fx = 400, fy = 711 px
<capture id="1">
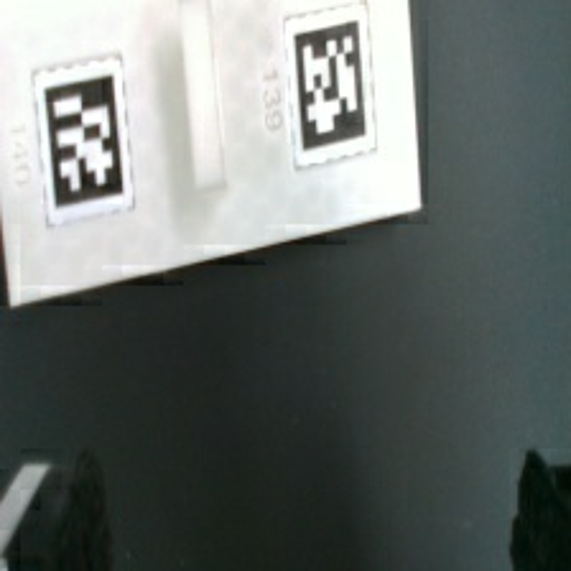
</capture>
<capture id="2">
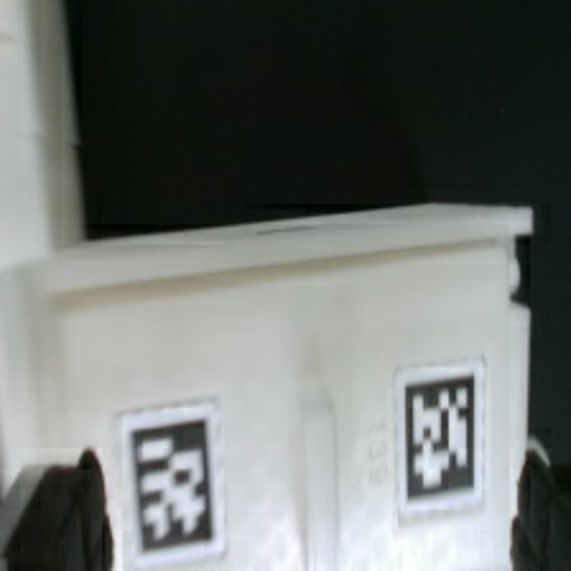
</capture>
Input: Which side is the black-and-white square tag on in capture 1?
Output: left
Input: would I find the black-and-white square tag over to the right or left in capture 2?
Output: right
